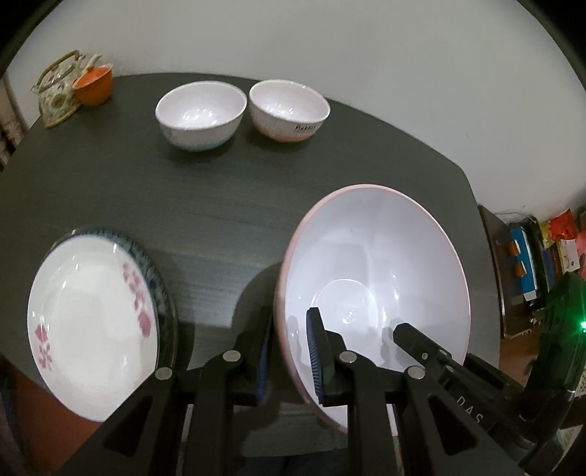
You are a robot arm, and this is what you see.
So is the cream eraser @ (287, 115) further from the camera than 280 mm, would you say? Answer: I don't see any cream eraser in this image.
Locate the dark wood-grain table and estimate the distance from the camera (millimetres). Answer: (227, 205), 235 mm
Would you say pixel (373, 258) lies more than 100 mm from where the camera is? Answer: Yes.
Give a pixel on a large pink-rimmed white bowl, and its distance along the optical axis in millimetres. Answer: (385, 264), 193 mm
